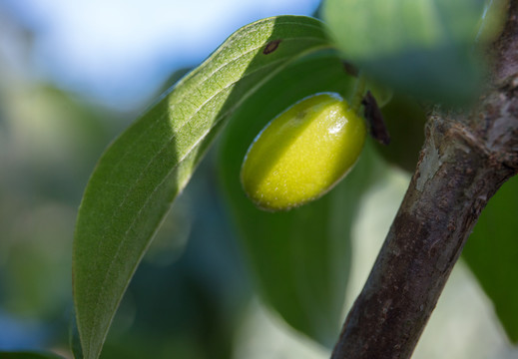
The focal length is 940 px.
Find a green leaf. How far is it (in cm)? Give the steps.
Pixel: (300, 232)
Edge pixels: (284, 71), (306, 334)
Size in pixels = sqrt((306 - 284)**2 + (334 - 71)**2) = 264 px
Real size ~ 4.6 cm
Distance = focal length * real size / size in pixels = 940 * 4.6 / 264 = 16.4 cm
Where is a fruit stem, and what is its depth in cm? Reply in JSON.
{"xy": [358, 93], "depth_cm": 12.3}
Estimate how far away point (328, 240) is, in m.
0.166
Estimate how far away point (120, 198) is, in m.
0.109
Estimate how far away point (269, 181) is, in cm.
12.0
